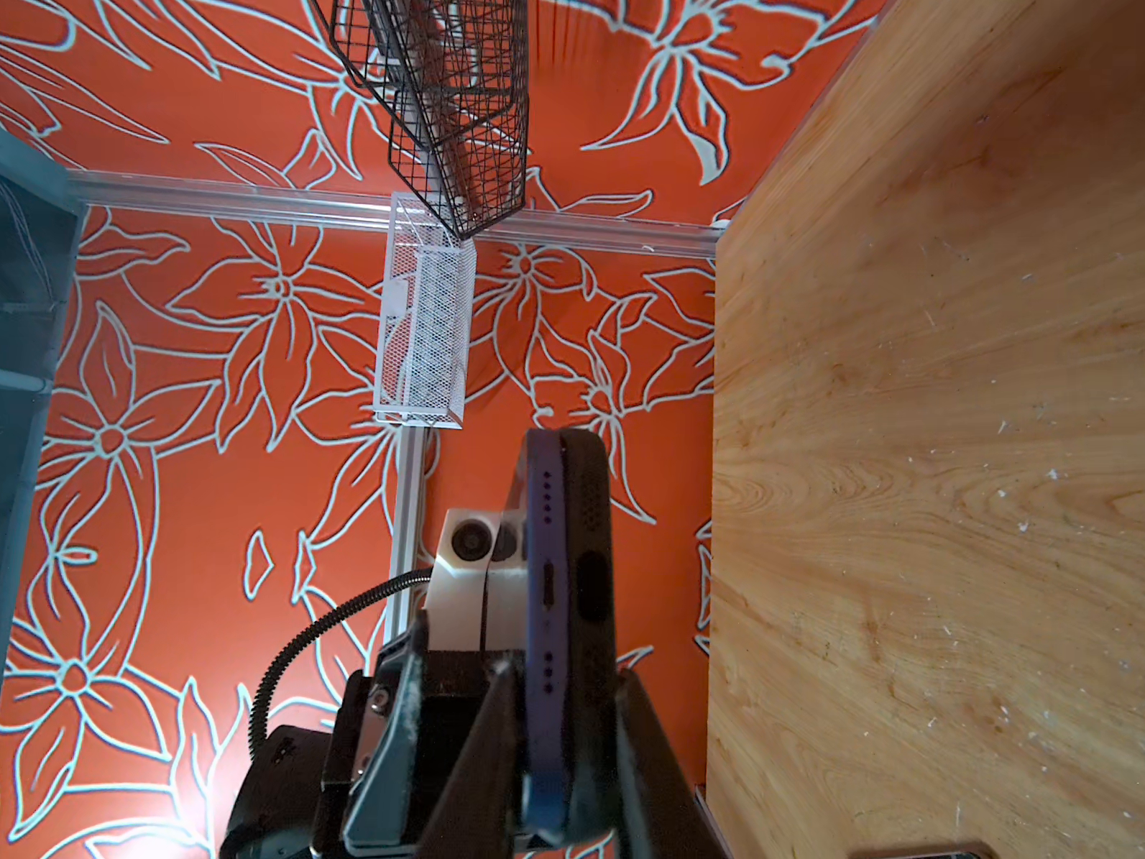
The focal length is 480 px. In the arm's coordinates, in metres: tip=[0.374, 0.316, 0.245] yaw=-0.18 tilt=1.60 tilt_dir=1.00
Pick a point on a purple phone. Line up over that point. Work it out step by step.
Purple phone: pixel (546, 568)
Where the gripper would land: right of the picture
Offset right in the picture ≈ 0.028 m (measured in the arm's xy plane; from this camera angle, the point appears left of the landing spot)
Offset up in the picture ≈ -0.012 m
Picture right, in the arm's axes = (cos(yaw), sin(yaw)) = (cos(-0.18), sin(-0.18)) = (0.984, -0.179)
Picture up, in the arm's axes = (-sin(yaw), cos(yaw)) = (0.179, 0.984)
Move = offset right * picture right + offset up * picture up = 0.028 * (0.984, -0.179) + (-0.012) * (0.179, 0.984) = (0.025, -0.017) m
Target = tip + move = (0.374, 0.316) + (0.025, -0.017) = (0.399, 0.299) m
Distance to move = sqrt(0.025^2 + (-0.017)^2) = 0.030 m
Lined up before the move (within 0.02 m)? 0.030 >= 0.02, so no
